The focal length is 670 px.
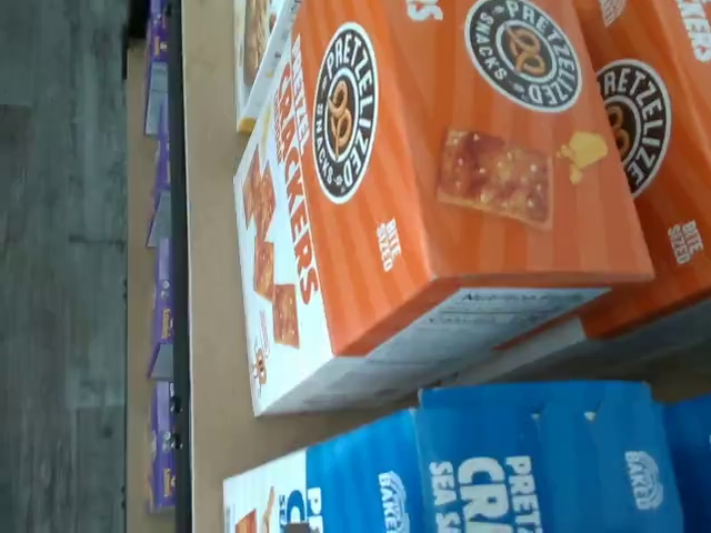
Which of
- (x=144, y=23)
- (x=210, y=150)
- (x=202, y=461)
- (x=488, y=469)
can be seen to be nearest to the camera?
(x=488, y=469)

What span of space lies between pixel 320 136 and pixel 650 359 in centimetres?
19.9

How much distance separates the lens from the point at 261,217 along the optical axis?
0.318 meters

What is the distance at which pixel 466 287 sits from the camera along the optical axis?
0.572ft

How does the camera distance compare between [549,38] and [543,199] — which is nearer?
[543,199]

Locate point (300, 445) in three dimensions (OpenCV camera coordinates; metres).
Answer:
(-0.034, 0.087, 0.350)

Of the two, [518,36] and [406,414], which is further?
[518,36]

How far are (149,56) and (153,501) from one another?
60.1 centimetres

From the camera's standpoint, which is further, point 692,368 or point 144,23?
point 144,23

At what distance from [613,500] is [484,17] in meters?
0.137

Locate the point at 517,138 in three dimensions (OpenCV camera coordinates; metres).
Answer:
(0.042, -0.039, 0.187)

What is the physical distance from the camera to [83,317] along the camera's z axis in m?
1.027

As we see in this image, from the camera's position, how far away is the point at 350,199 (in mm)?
212

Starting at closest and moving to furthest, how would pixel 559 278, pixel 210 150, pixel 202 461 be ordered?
pixel 559 278, pixel 202 461, pixel 210 150

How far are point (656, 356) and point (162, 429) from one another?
58.2 centimetres

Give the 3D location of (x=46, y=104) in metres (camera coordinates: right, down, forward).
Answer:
(-0.534, -0.291, 1.130)

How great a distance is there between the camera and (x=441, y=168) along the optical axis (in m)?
0.176

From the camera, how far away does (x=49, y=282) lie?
40.42 inches

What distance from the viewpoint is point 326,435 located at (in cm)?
35.5

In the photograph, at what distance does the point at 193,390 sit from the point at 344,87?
191mm

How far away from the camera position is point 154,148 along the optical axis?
1.095 meters

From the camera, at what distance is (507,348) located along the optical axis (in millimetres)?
256

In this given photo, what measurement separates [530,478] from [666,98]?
158mm
